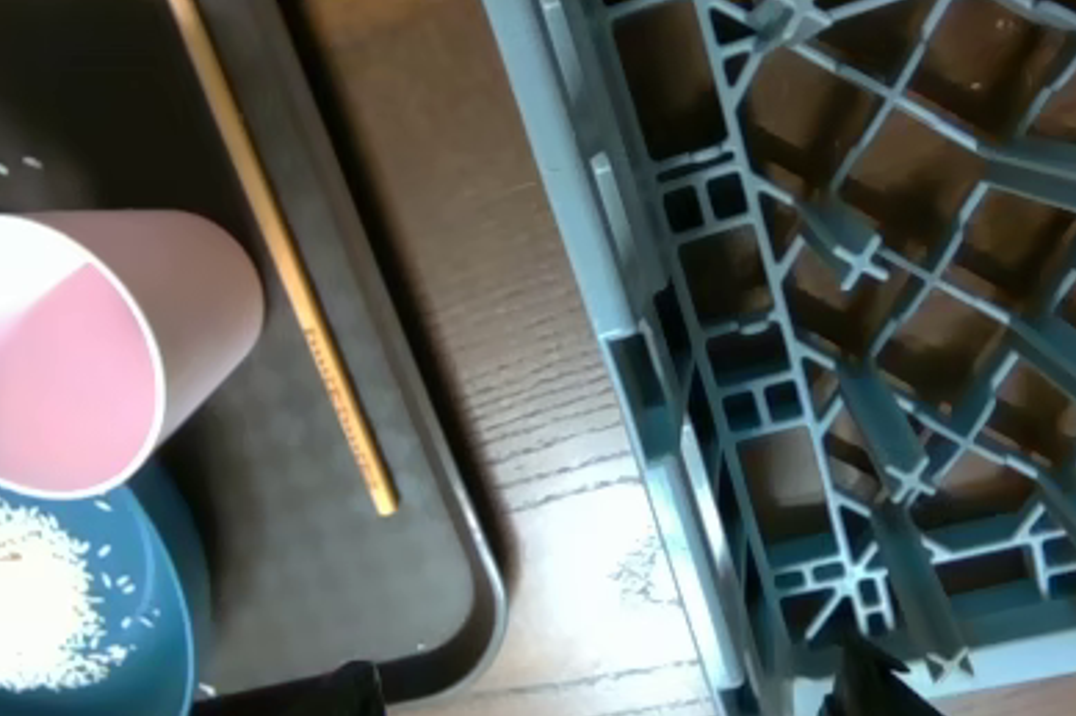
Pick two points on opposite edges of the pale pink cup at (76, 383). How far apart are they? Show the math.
True size ≈ 7.6 cm
Edge pixels: (76, 214), (76, 496)
Size in pixels = 496 − 214 = 282 px
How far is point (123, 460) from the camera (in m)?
0.243
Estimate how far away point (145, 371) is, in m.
0.299
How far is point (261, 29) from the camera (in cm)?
27.7
